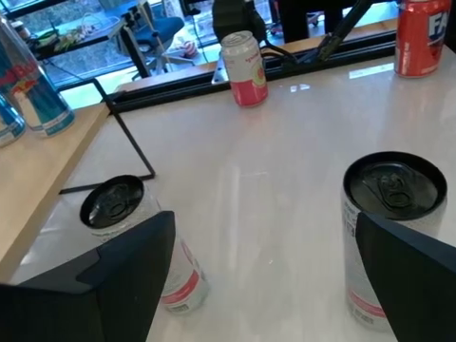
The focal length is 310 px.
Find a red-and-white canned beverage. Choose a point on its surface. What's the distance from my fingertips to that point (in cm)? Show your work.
Where the fingertips would meet: at (256, 227), depth ≈ 11.0 cm
Red-and-white canned beverage: at (240, 52), depth ≈ 51.2 cm
Ahead = object depth - fingertip depth = 51.2 - 11.0 = 40.2 cm
Right of the fingertips ≈ 1.1 cm
Down from the fingertips ≈ -22.1 cm
Distance = √(ahead² + right² + down²) = √(40.2² + 1.1² + (-22.1)²) = 45.9 cm
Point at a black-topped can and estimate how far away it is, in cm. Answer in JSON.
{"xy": [394, 183], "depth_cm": 18.3}
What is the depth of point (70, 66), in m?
3.443
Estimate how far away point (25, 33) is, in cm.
221.8
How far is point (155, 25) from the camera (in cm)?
260.3
